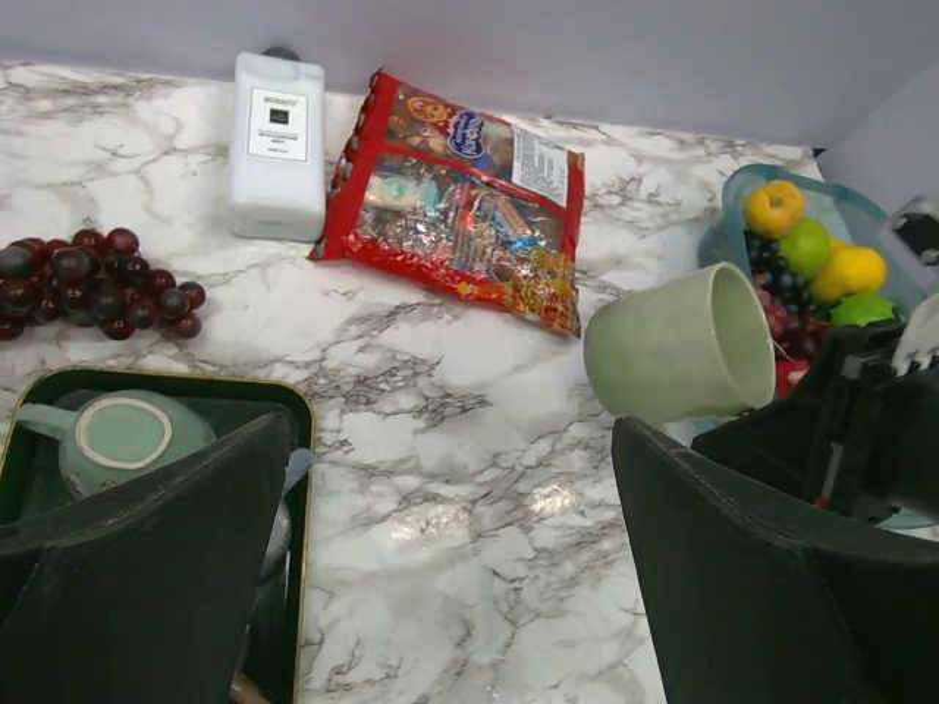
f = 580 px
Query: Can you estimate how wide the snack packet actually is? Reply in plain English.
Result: 22.7 centimetres, roughly.
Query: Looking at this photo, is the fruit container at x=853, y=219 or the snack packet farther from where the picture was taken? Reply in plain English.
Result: My answer is the fruit container.
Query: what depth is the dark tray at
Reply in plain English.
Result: The dark tray sits about 41.6 centimetres away.
